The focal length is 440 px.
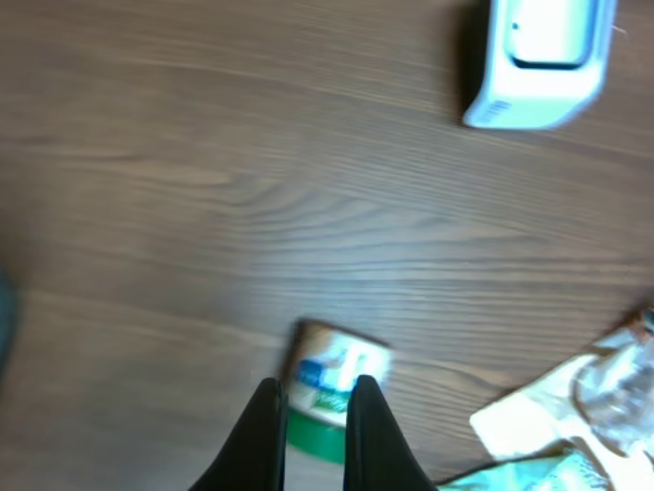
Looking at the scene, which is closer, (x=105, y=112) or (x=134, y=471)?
(x=134, y=471)

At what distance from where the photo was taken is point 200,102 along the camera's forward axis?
1.206 ft

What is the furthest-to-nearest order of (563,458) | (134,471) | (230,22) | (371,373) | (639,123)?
(639,123) → (230,22) → (563,458) → (134,471) → (371,373)

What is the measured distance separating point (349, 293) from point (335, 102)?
16.5 cm

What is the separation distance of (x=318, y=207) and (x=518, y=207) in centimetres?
17.7

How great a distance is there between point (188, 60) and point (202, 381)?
0.267 metres

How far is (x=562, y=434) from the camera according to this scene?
13.84 inches

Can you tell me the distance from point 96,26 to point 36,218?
0.171 meters

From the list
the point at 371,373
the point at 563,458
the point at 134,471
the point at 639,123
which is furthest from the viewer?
the point at 639,123

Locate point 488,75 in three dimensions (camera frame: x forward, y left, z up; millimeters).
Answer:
(348, -123, 130)

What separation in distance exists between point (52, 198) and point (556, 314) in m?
0.429

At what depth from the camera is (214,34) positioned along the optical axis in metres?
0.377

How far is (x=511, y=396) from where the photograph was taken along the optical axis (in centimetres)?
36.6

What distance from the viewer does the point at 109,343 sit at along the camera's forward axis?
33.1cm

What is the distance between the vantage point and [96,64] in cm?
35.8

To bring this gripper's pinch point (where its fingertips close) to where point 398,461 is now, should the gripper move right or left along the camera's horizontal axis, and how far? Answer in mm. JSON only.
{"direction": "right", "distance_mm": 17}

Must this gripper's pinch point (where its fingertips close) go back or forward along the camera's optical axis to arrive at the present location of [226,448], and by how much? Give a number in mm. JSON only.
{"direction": "back", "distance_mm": 34}

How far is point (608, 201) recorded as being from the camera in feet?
1.355

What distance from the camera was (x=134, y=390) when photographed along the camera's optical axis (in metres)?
0.329

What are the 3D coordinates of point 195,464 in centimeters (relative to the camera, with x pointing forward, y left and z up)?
(33.0, 10.1, -16.7)

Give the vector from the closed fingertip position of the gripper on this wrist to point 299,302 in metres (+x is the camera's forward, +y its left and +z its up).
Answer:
(0.263, 0.015, -0.012)

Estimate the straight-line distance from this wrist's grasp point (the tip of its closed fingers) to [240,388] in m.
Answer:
0.266

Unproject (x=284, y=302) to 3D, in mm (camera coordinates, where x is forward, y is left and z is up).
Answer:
(356, 35, -46)

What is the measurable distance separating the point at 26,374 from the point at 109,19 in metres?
0.298

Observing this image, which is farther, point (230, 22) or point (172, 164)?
point (230, 22)

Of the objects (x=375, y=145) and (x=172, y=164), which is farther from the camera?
(x=375, y=145)

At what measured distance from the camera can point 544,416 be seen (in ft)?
1.166
